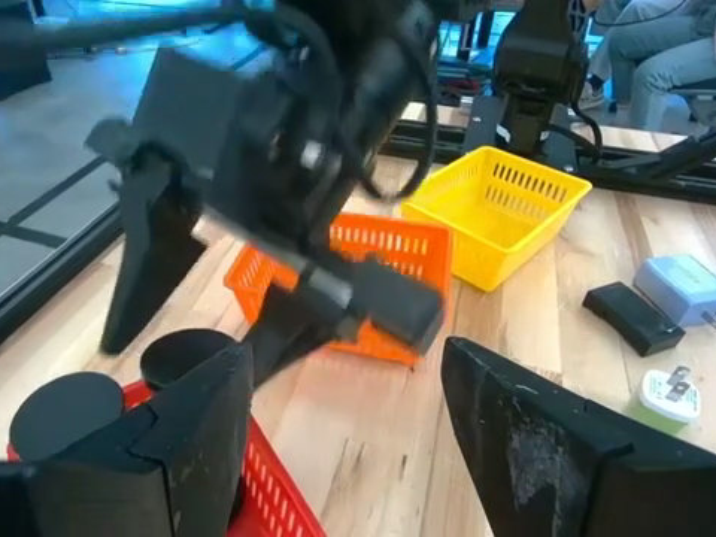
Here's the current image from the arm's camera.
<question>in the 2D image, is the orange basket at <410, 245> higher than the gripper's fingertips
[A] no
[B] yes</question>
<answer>[B]</answer>
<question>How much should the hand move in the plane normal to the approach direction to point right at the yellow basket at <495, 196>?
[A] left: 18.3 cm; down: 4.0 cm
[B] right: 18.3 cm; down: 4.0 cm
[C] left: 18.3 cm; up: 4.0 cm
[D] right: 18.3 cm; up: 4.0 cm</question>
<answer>[B]</answer>
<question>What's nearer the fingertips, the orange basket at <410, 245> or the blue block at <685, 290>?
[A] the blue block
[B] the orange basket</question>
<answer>[B]</answer>
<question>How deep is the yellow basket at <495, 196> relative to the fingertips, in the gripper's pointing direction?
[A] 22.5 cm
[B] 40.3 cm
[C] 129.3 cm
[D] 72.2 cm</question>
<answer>[B]</answer>
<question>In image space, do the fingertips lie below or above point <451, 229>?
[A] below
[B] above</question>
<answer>[A]</answer>
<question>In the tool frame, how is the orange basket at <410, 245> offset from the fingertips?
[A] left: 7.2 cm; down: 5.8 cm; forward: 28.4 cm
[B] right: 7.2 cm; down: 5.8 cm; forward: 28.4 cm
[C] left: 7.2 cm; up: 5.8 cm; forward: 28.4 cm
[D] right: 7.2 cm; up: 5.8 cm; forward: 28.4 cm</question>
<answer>[B]</answer>
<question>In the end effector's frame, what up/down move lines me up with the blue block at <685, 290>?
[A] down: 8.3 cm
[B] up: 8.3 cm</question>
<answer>[A]</answer>
